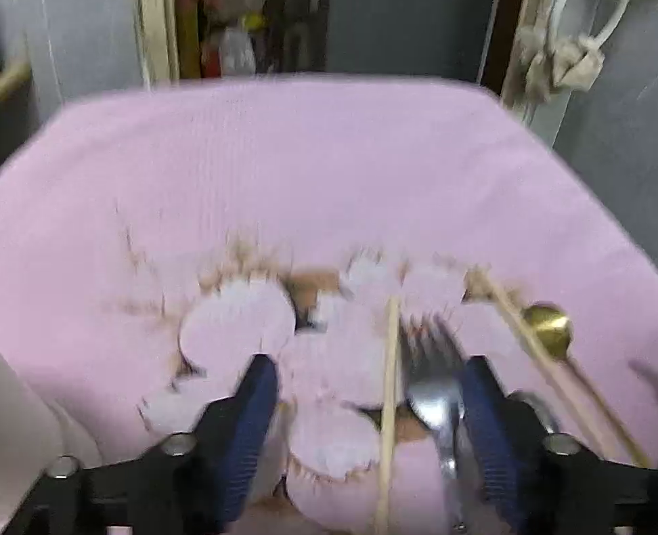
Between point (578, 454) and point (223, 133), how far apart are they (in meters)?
0.287

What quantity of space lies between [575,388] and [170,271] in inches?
7.78

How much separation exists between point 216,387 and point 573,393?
152 millimetres

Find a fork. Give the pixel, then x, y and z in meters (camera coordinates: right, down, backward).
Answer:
(434,368), at (0.043, 0.042, -0.165)

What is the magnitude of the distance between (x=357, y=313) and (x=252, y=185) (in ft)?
0.363

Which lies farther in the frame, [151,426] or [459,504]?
[151,426]

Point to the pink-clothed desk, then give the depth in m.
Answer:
[255,165], 0.262 m

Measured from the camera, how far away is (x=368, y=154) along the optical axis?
282mm

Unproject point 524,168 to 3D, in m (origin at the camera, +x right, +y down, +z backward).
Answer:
(0.150, -0.076, -0.290)

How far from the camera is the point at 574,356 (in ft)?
0.563

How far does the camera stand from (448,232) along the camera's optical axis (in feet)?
0.756

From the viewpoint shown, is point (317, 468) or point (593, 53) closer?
point (317, 468)

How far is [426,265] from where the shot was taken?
21.1cm

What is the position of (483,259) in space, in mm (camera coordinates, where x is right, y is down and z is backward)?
(84, -4, -216)

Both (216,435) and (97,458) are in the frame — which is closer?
(216,435)

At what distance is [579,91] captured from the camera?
0.714m

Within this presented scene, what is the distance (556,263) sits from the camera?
0.714 feet

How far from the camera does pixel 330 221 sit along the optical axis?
0.229m

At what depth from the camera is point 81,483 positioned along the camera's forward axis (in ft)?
0.218
